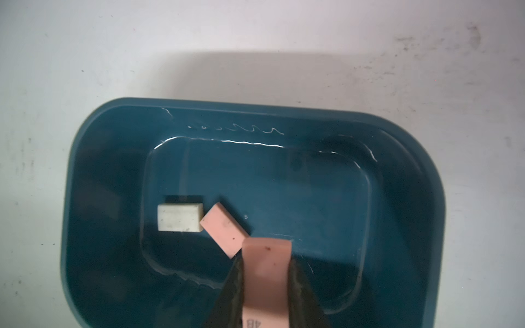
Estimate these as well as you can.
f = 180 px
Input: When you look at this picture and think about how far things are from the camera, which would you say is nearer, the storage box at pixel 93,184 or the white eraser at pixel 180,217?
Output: The storage box
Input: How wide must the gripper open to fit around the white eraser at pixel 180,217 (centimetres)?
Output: 2.6 centimetres
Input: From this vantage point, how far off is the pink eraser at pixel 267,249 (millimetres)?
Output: 84 millimetres
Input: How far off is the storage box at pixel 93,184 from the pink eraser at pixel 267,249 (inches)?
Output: 6.0 inches
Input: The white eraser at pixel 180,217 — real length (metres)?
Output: 0.047 metres
